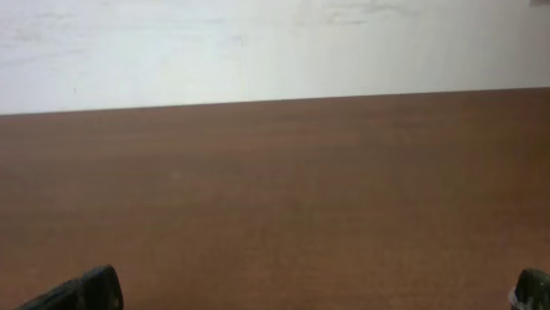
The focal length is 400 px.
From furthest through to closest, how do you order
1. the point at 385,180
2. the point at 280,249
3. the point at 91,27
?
the point at 91,27, the point at 385,180, the point at 280,249

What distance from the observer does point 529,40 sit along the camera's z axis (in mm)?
552

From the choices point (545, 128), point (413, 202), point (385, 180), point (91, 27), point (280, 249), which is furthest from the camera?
point (91, 27)

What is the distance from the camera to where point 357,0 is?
0.546 m

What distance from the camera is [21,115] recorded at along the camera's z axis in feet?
2.190

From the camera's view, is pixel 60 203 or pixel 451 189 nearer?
pixel 451 189

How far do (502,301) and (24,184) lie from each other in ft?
1.645

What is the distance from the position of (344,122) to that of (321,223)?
0.690 ft

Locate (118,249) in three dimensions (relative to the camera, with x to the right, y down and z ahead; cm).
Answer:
(-13.7, 8.4, 37.3)

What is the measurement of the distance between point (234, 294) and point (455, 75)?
47.1cm

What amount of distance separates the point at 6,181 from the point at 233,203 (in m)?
0.280

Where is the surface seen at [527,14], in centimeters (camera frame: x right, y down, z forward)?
(36.1, -20.2, 53.4)

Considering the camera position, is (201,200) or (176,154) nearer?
(201,200)

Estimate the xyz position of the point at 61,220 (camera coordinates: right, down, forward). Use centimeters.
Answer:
(-20.9, 6.4, 42.1)

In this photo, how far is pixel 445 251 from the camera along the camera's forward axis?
12.81 inches

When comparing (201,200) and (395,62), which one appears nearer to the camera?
(201,200)

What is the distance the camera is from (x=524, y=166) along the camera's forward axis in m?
0.414

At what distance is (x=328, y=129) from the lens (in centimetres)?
53.1

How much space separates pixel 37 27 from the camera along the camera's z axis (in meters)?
0.601

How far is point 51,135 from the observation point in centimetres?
59.4

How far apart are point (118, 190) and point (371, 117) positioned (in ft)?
1.086

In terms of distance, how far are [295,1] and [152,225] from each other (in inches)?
13.78

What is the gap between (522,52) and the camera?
0.562 m
